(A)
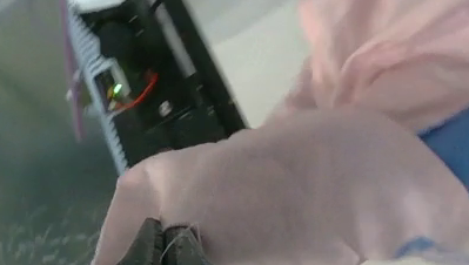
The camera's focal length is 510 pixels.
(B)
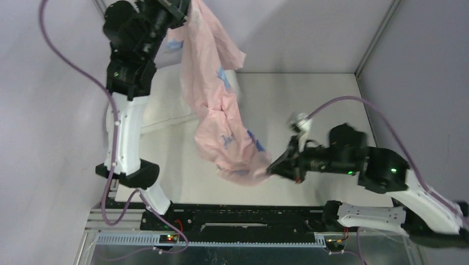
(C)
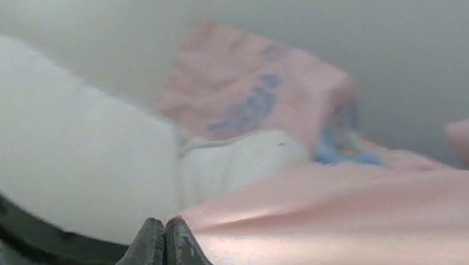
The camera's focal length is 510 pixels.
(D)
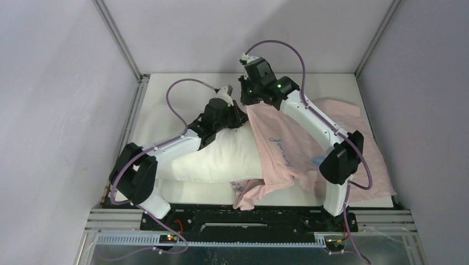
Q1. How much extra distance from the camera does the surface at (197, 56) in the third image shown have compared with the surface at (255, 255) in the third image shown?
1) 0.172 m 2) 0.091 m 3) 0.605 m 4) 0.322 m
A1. 1) 0.172 m

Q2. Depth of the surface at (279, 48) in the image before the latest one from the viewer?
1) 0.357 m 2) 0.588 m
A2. 1) 0.357 m

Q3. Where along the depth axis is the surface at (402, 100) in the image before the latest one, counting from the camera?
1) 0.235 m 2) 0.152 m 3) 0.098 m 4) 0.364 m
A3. 4) 0.364 m

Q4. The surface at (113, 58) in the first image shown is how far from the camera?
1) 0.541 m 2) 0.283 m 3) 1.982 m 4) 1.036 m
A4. 1) 0.541 m

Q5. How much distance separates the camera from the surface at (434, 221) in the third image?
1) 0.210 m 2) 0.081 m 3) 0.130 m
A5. 1) 0.210 m

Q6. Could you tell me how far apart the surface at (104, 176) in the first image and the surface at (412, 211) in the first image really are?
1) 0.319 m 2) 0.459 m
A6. 2) 0.459 m

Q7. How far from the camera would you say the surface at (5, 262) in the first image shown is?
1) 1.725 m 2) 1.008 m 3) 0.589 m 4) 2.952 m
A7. 3) 0.589 m

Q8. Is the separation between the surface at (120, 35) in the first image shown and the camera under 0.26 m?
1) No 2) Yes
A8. 1) No

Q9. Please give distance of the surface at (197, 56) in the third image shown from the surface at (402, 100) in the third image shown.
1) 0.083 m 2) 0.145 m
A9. 2) 0.145 m

